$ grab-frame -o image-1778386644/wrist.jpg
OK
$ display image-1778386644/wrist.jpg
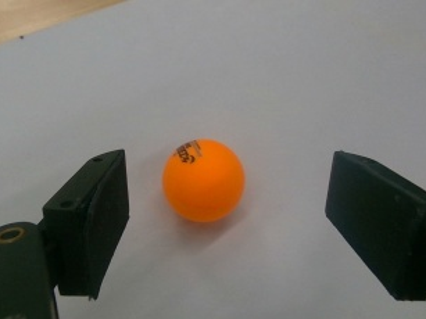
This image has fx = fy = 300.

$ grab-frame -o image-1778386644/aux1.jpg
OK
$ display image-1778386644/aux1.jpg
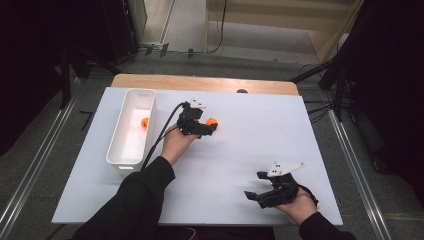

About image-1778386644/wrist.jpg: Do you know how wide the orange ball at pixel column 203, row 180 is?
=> 1.5 in
